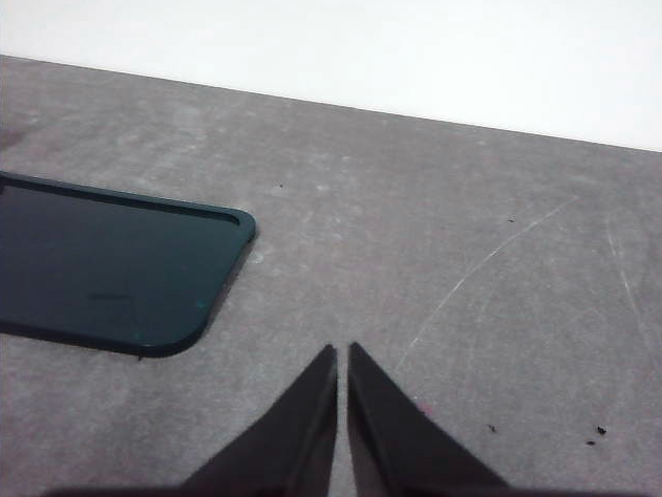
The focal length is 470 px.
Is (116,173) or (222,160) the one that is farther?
(222,160)

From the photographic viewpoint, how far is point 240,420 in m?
0.24

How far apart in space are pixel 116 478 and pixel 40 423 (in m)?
0.05

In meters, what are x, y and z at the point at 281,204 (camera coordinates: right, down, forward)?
(-0.045, -0.039, 0.428)

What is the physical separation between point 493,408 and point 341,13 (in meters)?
0.54

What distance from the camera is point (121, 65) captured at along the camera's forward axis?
696 millimetres

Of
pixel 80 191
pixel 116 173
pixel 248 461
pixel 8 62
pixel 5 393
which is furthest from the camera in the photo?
pixel 8 62

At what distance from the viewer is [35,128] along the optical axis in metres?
0.51

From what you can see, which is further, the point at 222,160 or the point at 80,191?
the point at 222,160

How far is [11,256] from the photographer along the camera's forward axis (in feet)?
1.06

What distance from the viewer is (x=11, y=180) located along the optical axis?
1.328ft

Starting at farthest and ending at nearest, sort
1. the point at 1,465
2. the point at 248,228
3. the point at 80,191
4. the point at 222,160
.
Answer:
the point at 222,160 > the point at 80,191 > the point at 248,228 > the point at 1,465

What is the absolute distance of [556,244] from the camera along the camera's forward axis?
42.0cm

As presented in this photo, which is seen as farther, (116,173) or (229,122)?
(229,122)

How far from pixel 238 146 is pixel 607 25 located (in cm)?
48.6

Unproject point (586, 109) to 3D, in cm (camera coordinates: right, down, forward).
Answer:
(35.2, -19.2, 64.7)

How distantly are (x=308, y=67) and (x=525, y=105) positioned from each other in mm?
306

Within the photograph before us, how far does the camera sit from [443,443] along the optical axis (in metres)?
0.08

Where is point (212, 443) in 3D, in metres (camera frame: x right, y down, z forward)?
(-0.056, 0.093, 0.227)

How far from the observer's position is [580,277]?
1.250ft

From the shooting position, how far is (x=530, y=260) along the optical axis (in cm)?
39.5

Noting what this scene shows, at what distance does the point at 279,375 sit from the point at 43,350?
5.09 inches

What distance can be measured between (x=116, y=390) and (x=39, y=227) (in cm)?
17.5
